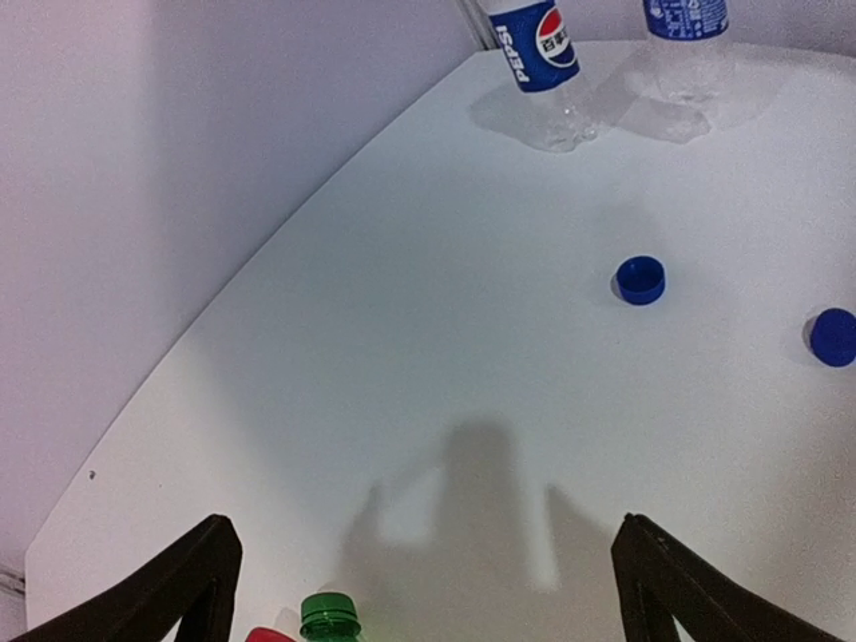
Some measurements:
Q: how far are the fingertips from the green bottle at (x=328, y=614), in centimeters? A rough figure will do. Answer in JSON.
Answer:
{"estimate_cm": 15}
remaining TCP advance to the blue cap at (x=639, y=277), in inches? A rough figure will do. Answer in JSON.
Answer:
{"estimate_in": 7}
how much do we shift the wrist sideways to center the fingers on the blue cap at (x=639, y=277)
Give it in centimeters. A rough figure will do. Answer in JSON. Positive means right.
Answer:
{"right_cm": 13}
